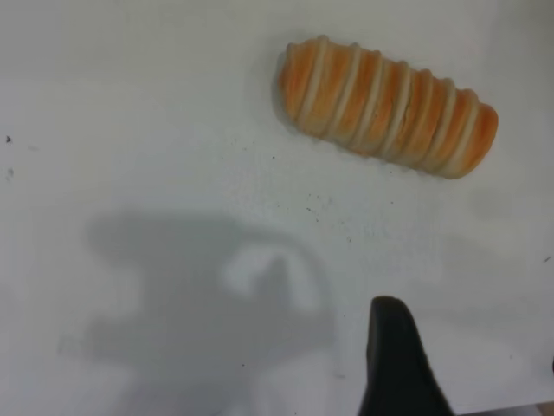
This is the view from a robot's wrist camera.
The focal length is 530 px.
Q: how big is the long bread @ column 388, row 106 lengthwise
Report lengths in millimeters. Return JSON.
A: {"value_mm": 134}
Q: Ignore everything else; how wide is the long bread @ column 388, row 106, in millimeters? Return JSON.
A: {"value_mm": 59}
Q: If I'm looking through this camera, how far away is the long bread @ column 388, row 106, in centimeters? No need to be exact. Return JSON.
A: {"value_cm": 30}
